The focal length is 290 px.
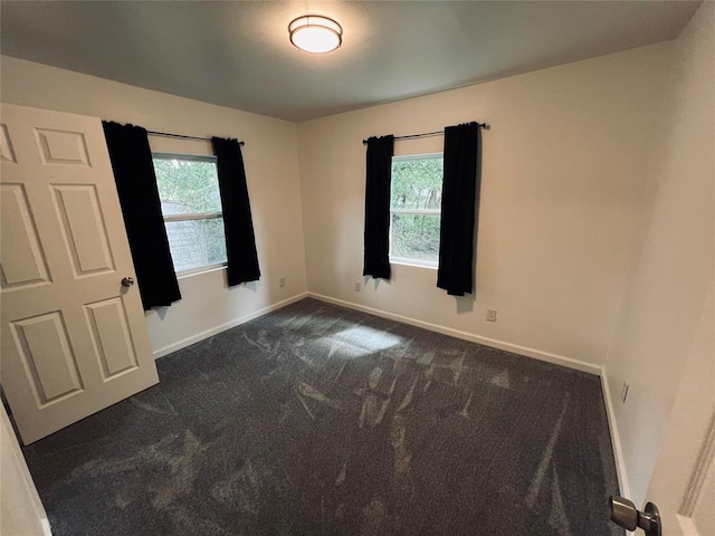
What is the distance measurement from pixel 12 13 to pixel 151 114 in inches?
40.8

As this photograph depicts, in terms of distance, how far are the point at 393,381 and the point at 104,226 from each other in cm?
238

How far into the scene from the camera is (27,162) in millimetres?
1646

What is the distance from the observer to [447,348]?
9.11 ft

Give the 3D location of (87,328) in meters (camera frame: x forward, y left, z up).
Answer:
(1.96, 1.84, -0.41)

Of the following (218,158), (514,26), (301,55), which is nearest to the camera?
(514,26)

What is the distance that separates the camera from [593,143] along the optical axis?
2055mm

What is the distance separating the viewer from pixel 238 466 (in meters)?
1.60

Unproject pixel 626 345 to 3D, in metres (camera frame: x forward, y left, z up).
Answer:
(1.82, -1.70, -0.49)

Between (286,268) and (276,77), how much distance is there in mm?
2226

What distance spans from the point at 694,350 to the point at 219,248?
3.41 meters

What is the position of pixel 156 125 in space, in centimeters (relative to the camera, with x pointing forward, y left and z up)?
(250, 174, 124)

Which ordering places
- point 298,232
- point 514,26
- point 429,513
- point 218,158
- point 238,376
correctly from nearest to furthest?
point 429,513 → point 514,26 → point 238,376 → point 218,158 → point 298,232

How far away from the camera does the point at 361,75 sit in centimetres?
224

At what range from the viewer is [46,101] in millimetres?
1973

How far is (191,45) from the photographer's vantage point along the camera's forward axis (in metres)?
1.75

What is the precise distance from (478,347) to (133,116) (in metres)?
3.65

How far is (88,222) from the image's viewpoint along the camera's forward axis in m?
1.90

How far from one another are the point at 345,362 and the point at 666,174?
248cm

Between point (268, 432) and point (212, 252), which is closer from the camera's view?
point (268, 432)

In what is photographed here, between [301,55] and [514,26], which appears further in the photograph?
[301,55]

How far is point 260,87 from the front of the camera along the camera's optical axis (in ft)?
8.05

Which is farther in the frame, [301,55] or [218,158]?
[218,158]
